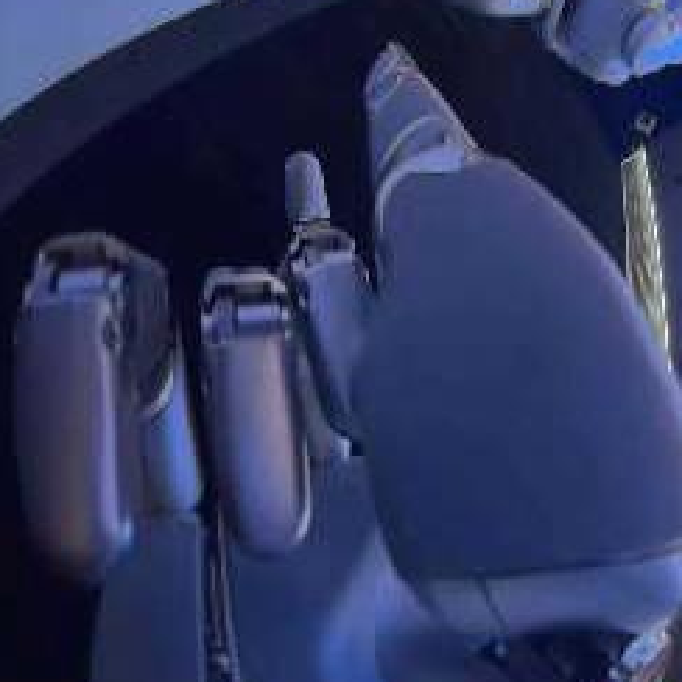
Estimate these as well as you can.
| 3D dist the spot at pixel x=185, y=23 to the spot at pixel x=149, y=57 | 0.04 m. |
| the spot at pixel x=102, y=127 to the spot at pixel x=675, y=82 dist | 2.90 m. |
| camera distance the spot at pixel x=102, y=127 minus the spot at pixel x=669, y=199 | -1.27 m. |
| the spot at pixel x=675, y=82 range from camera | 1.53 m. |
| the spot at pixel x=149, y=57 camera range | 0.26 m. |
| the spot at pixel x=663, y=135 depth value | 1.73 m. |
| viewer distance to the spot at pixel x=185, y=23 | 0.26 m. |
